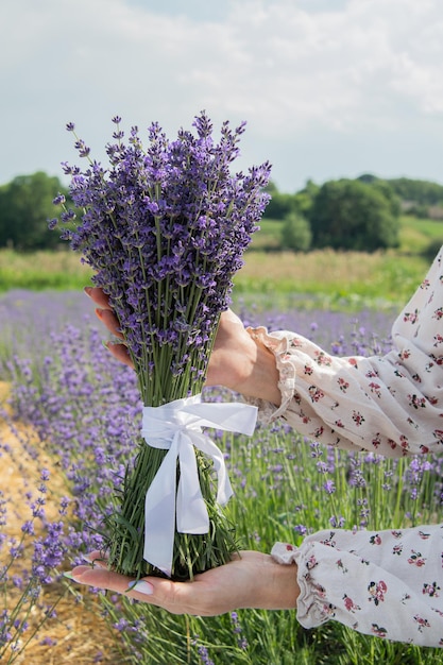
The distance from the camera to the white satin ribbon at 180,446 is 38.4 inches.
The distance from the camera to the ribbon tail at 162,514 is 37.6 inches.
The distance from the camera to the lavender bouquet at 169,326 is 38.0 inches.
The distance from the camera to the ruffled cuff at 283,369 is 43.8 inches.
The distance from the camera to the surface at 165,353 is 38.3 inches.
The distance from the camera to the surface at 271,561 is 40.4 inches.
